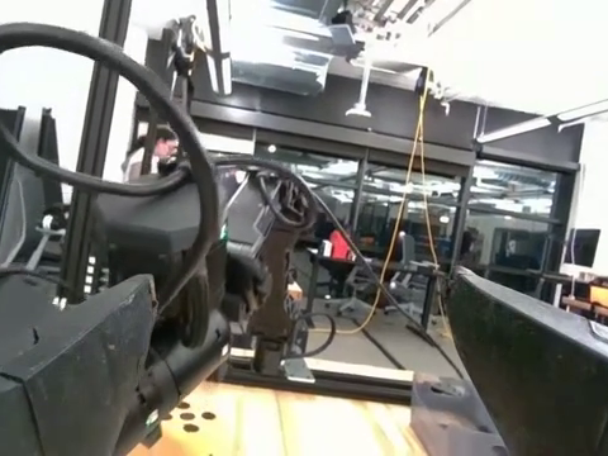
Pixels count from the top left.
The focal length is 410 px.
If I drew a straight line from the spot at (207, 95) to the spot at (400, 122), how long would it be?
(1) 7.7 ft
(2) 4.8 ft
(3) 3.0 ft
(1)
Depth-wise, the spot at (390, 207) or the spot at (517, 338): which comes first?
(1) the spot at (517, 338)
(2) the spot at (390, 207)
(1)
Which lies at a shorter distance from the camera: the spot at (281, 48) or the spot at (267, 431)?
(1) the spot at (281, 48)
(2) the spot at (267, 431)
(2)
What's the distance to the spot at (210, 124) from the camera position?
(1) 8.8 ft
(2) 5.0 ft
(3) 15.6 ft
(3)
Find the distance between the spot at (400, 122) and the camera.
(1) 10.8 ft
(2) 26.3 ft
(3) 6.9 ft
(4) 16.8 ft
(4)
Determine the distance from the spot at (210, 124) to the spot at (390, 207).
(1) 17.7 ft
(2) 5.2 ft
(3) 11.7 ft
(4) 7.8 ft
(4)
